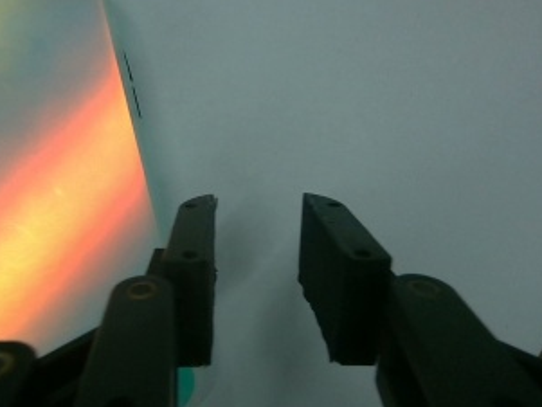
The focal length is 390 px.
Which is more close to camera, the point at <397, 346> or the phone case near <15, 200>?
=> the point at <397, 346>
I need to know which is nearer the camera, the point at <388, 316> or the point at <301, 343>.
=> the point at <388, 316>
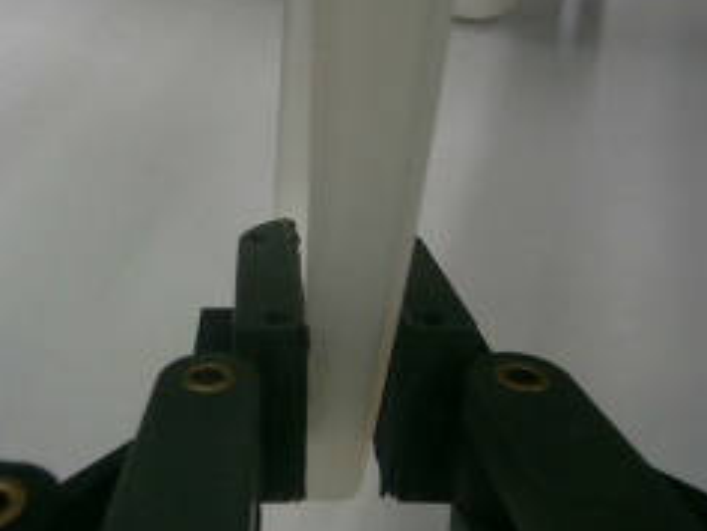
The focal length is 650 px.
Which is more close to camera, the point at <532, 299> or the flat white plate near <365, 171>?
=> the flat white plate near <365, 171>
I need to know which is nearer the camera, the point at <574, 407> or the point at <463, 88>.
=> the point at <574, 407>
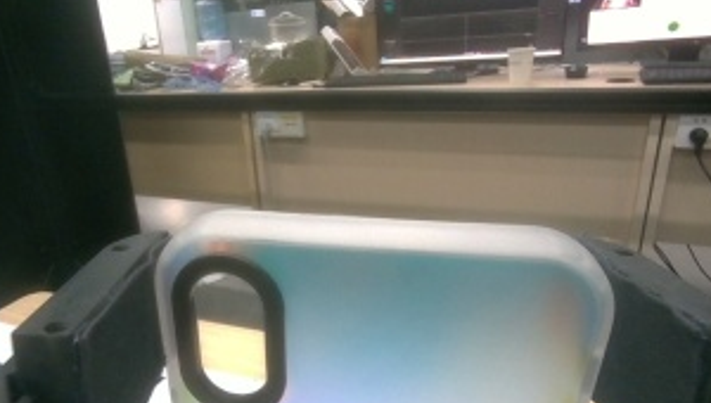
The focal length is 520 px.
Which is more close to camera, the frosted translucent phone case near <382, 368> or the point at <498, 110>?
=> the frosted translucent phone case near <382, 368>
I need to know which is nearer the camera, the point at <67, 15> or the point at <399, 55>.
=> the point at <67, 15>
